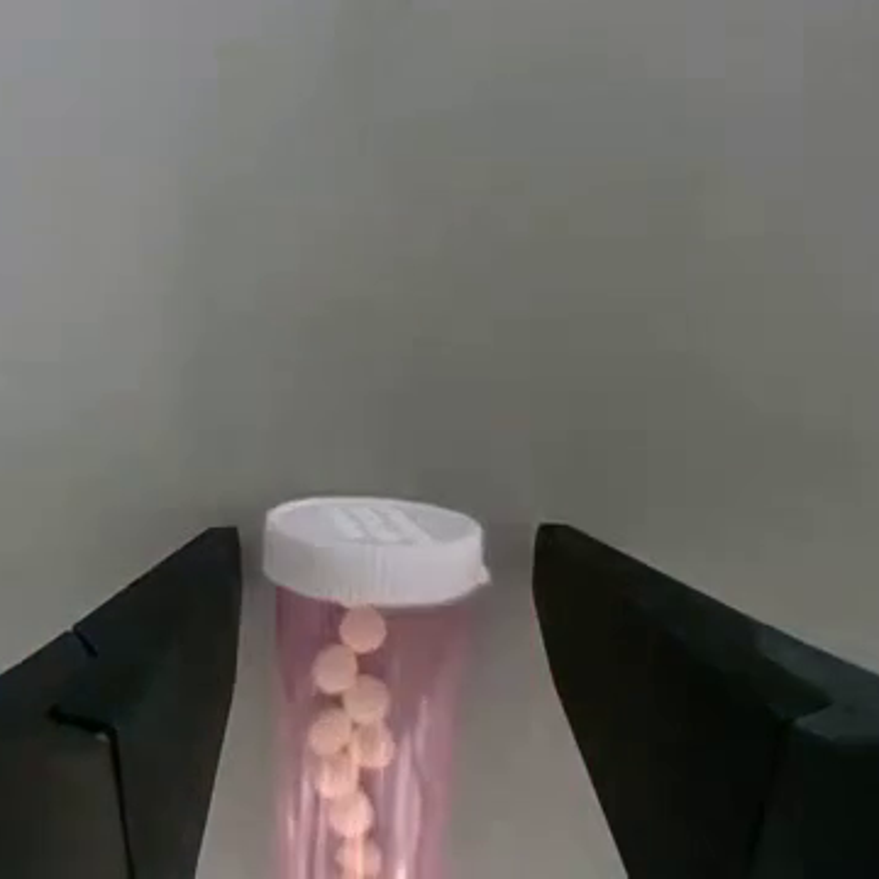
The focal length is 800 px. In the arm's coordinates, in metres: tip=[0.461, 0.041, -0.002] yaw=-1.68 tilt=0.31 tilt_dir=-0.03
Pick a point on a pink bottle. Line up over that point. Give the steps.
Pink bottle: at (374, 570)
Where the gripper would land: (404, 572)
Error right in the image ≈ -0.005 m
Error up in the image ≈ 0.006 m
Image right, in the arm's axes = (cos(yaw), sin(yaw)) = (cos(-1.68), sin(-1.68)) = (-0.109, -0.994)
Image up, in the arm's axes = (-sin(yaw), cos(yaw)) = (0.994, -0.109)
Move = error right × image right + error up × image up = -0.005 × (-0.109, -0.994) + 0.006 × (0.994, -0.109) = (0.007, 0.004) m
New position = tip + move = (0.461, 0.041) + (0.007, 0.004) = (0.468, 0.045) m
Length of the move = √(0.007² + 0.004²) = 0.008 m
Lined up before moving (within 0.02 m)? 0.008 < 0.02, so yes
